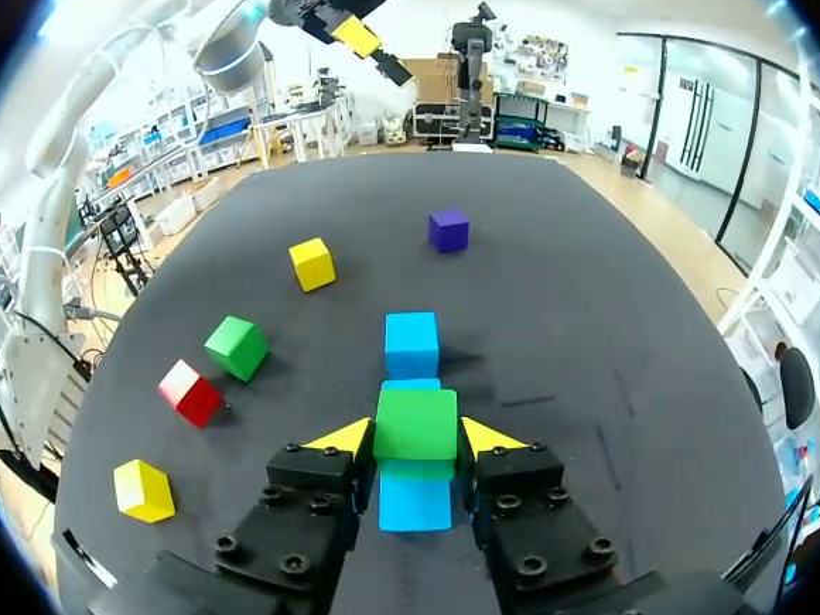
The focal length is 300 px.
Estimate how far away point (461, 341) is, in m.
0.208
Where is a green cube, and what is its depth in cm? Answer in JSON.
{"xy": [236, 344], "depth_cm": 16.5}
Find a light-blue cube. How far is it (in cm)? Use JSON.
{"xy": [412, 331], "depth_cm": 17.4}
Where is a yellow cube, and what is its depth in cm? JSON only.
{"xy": [311, 259], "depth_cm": 22.9}
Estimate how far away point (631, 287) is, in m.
0.250
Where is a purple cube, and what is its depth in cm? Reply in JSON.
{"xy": [450, 225], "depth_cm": 26.3}
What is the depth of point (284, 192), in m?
0.409
